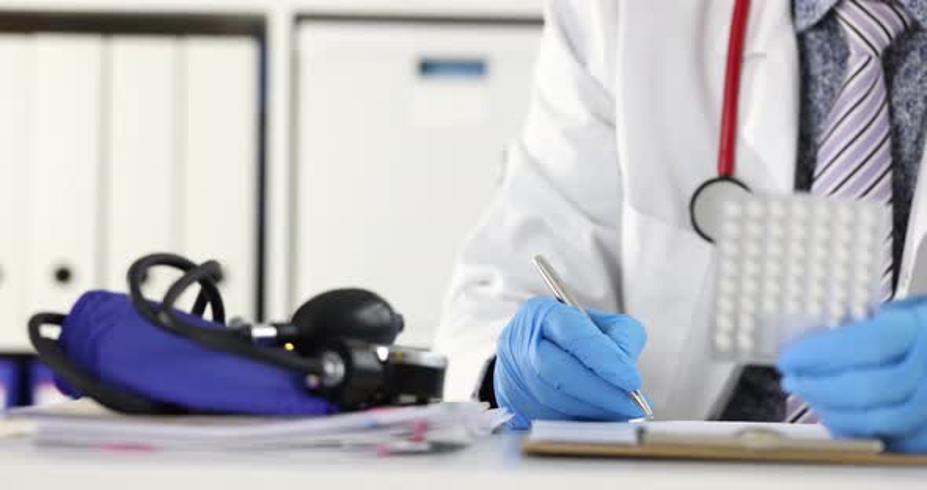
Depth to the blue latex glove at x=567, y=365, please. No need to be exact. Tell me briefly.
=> About 1.4m.
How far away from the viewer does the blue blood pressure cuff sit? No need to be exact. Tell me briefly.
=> Close to 1.1m.
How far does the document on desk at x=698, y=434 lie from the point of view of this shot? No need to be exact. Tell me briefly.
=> It's about 1.1m away.
